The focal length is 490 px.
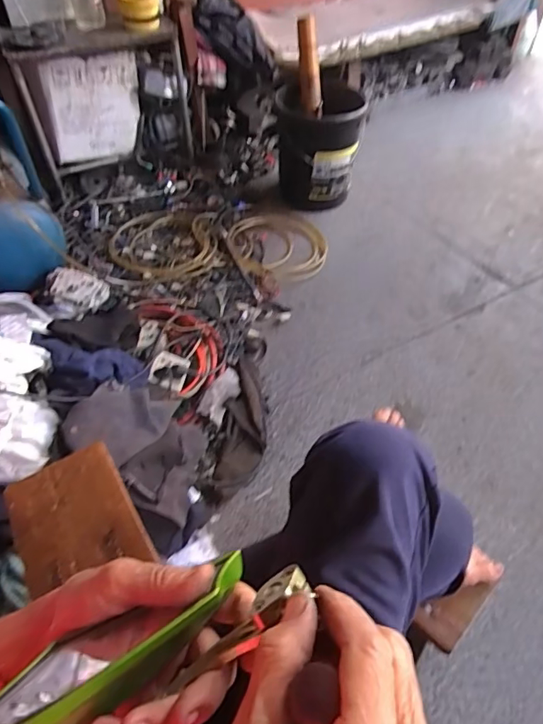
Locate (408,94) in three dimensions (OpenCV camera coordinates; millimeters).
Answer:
(646, -1261, 2295)

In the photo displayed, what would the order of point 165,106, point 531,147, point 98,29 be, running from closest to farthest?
point 98,29 → point 165,106 → point 531,147

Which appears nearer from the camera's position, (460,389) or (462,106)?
(460,389)

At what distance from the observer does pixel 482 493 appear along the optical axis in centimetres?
108.0

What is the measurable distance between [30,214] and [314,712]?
1328 millimetres

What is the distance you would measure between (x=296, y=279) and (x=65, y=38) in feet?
3.157

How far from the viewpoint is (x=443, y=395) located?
1.249 metres

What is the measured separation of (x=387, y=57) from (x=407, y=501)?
2378mm

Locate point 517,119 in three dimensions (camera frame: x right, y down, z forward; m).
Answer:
(1.079, -1.065, 2.135)

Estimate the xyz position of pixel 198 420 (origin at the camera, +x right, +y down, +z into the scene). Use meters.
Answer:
(-0.170, 0.138, 1.138)

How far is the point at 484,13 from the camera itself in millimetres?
2111

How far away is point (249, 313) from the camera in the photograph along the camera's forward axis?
1403mm

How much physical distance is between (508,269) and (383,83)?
47.98 inches

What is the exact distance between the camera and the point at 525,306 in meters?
1.441

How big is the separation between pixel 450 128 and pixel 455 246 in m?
0.840

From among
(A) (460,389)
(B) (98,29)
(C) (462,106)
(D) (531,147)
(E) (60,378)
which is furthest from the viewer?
(C) (462,106)

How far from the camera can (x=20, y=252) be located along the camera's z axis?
4.228ft

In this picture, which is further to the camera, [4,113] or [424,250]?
[424,250]

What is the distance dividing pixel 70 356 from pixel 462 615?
836 mm

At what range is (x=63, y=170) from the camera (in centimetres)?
162.6

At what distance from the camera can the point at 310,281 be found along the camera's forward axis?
59.74 inches

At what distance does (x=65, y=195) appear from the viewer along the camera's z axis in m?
1.663

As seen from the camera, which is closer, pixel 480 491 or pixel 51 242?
pixel 480 491
